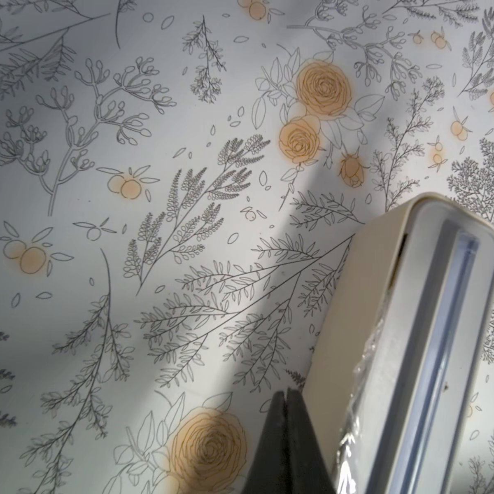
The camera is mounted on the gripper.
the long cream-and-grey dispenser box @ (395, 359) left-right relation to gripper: right
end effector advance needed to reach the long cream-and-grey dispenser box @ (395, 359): 0.02 m
